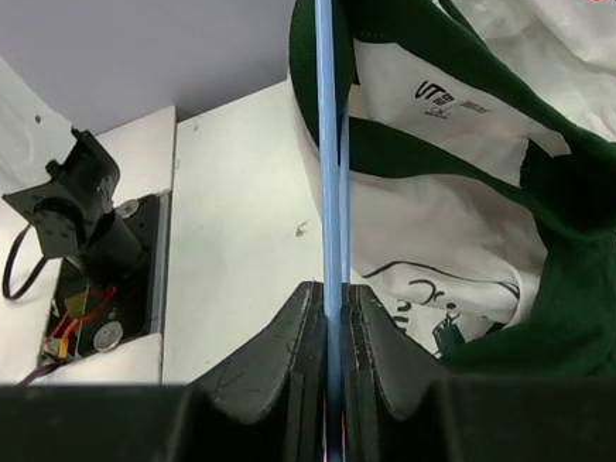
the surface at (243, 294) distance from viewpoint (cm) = 50.0
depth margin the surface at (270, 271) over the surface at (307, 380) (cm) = 41.5
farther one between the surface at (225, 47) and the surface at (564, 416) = surface at (225, 47)
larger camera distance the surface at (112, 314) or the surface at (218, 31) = surface at (218, 31)
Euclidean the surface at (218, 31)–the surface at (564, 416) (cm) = 74.9
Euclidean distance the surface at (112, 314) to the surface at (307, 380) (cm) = 48.2
